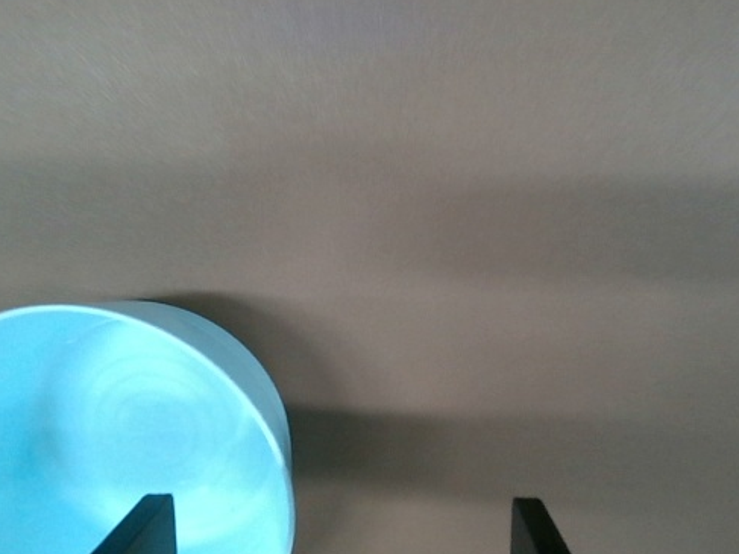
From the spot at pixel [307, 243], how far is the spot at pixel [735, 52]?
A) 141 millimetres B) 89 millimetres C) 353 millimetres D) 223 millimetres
A
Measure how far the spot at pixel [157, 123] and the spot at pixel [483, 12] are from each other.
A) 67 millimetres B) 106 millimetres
B
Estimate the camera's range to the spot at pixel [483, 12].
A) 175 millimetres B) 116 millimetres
A
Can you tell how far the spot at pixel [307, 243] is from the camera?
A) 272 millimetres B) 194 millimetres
B
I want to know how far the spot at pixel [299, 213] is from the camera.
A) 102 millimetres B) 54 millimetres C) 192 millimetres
C
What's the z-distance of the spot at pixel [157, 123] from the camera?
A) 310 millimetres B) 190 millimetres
B
